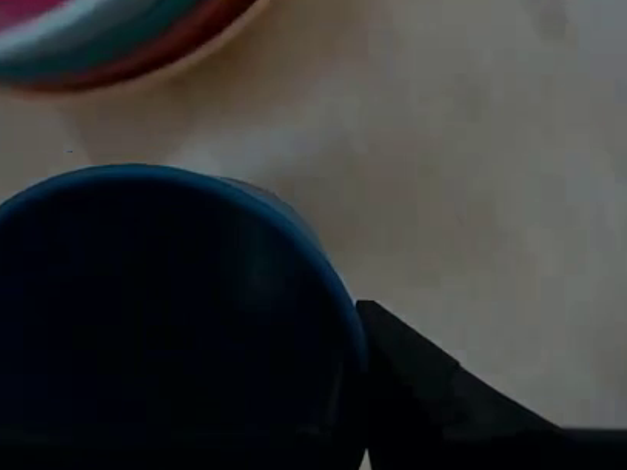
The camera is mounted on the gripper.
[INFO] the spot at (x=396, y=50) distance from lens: 193 mm.
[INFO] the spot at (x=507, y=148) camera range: 195 mm.
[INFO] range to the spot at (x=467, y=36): 191 mm.
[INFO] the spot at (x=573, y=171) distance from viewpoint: 195 mm.
